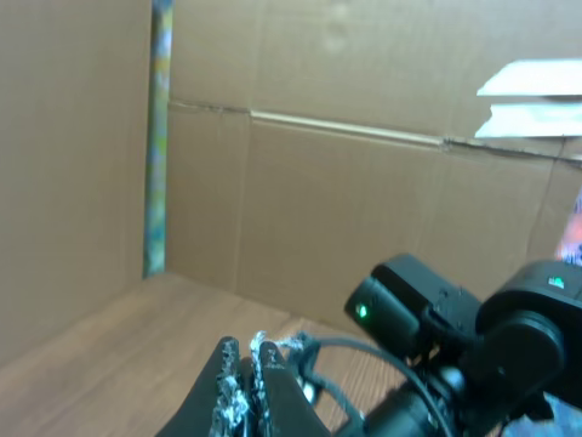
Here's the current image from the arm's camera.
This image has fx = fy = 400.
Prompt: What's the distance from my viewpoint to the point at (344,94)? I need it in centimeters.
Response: Looks like 76 centimeters.

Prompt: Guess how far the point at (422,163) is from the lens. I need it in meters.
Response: Depth: 0.75 meters.

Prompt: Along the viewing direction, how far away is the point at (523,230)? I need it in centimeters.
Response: I'd say 72 centimeters.

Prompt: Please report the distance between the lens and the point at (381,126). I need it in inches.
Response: The point at (381,126) sits about 30 inches away.

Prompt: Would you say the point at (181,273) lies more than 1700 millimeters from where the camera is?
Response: no

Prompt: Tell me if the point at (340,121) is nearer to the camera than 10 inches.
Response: no

